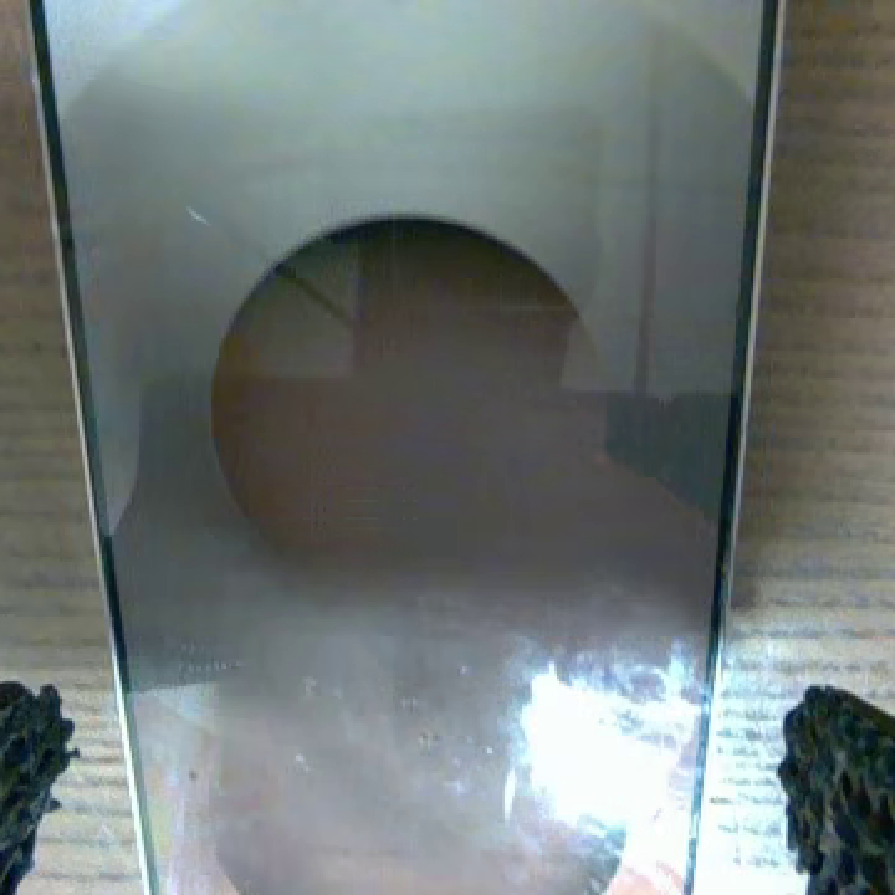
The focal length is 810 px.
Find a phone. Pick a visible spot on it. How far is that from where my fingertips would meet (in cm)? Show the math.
Where the fingertips would meet: pixel (415, 734), depth ≈ 9.5 cm
Phone: pixel (408, 200), depth ≈ 9.6 cm
Forward = object depth - fingertip depth = 9.6 - 9.5 = 0.1 cm
Right of the fingertips ≈ -0.1 cm
Down from the fingertips ≈ -6.3 cm
Total distance = √(forward² + right² + down²) = √(0.1² + (-0.1)² + (-6.3)²) = 6.3 cm
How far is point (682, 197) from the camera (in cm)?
9.6
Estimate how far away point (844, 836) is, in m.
0.088
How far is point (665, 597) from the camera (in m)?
0.110
